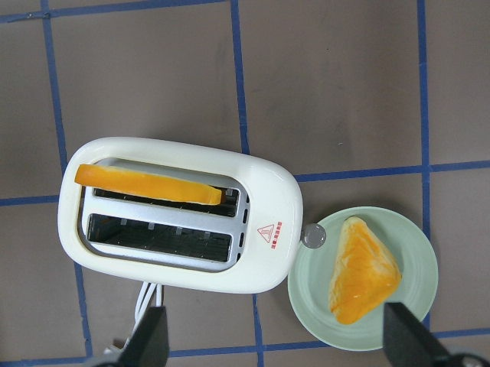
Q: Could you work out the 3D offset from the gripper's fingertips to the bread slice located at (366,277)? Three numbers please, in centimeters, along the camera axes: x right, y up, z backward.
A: [13.7, -5.9, -28.2]
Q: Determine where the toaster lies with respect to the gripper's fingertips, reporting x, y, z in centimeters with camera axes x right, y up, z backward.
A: [-2.3, 0.0, -16.3]
